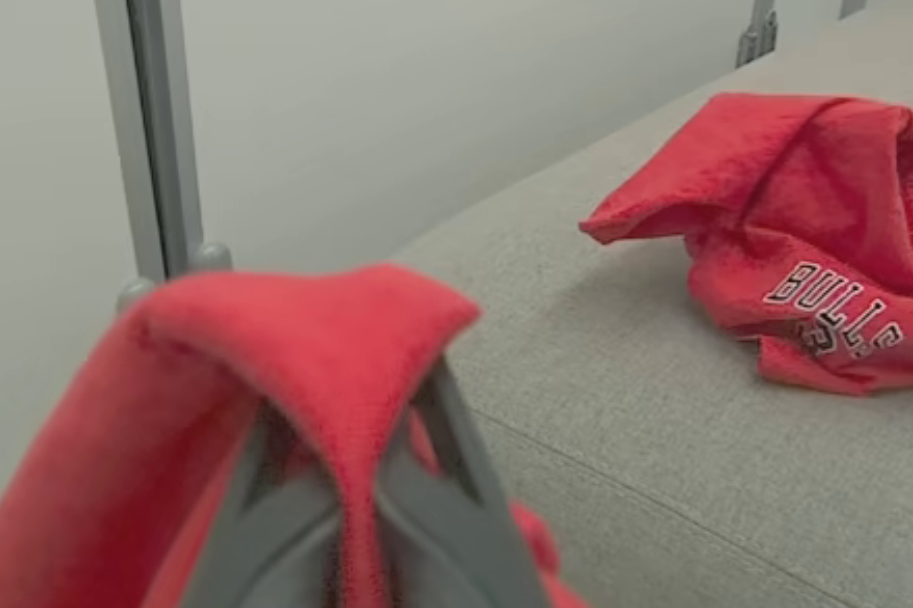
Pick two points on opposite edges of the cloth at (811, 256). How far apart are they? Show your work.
Real size ~ 13.5 cm
Edge pixels: (807, 385), (818, 99)
Apparent size = sqrt((818 - 807)**2 + (385 - 99)**2) = 286 px
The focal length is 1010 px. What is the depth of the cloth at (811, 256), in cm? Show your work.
Depth = focal length * real size / apparent size = 1010 * 13.5 / 286 = 47.7 cm
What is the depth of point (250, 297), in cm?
9.0
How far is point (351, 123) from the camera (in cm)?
94.8
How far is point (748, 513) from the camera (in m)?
0.423
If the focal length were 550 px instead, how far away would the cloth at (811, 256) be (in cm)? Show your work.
Depth = focal length * real size / apparent size = 550 * 13.5 / 286 = 26.0 cm
